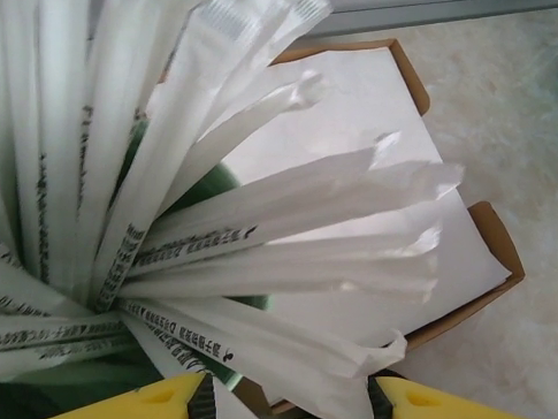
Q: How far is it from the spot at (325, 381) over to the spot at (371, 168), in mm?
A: 52mm
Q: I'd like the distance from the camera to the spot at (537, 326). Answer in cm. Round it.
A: 37cm
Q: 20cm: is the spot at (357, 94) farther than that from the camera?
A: yep
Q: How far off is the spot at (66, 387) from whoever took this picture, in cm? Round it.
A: 16cm
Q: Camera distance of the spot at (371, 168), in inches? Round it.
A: 4in
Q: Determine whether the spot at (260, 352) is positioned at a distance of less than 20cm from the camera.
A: yep
